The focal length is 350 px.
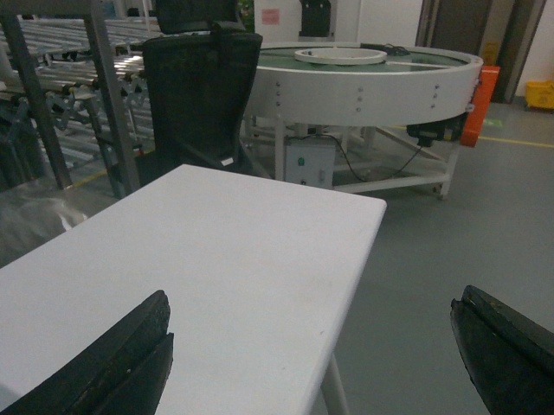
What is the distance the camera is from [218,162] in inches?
53.05

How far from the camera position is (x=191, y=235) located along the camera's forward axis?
23.39 inches

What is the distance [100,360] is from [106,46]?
111.1 cm

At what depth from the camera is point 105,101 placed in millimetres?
1007

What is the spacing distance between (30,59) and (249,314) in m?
1.21

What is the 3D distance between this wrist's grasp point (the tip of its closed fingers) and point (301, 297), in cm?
37.2

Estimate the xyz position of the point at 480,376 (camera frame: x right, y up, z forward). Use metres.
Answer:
(0.052, -0.043, 0.094)

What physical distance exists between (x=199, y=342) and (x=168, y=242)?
22.5cm

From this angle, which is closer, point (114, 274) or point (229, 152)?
point (114, 274)

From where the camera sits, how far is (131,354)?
0.262 ft

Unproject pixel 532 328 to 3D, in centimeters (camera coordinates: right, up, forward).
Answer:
(5.6, -2.6, 7.9)

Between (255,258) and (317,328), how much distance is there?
6.39 inches

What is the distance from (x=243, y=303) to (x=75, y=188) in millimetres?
1177

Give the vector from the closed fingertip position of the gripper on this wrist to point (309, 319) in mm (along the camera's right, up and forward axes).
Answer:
(20, -103, 329)

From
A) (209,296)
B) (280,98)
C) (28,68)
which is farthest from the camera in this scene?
(280,98)

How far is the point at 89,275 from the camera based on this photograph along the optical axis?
50.4cm

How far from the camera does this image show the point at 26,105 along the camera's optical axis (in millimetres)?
1359

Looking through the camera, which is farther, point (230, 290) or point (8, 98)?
point (8, 98)

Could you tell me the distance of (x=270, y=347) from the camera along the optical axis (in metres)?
0.39

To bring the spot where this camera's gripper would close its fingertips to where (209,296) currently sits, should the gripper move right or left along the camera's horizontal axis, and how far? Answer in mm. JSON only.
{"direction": "left", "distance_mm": 110}

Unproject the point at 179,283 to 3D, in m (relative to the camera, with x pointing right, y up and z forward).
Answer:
(-0.149, -0.093, 0.491)

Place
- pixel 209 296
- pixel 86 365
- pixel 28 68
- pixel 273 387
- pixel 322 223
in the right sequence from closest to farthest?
pixel 86 365 < pixel 273 387 < pixel 209 296 < pixel 322 223 < pixel 28 68

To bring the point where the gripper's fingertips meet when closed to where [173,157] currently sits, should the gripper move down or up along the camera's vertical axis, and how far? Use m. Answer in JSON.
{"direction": "up", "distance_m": 0.238}

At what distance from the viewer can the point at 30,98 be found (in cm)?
114.7

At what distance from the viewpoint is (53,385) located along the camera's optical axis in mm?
66

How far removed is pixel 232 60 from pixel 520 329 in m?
1.28

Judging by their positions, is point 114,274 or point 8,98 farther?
point 8,98
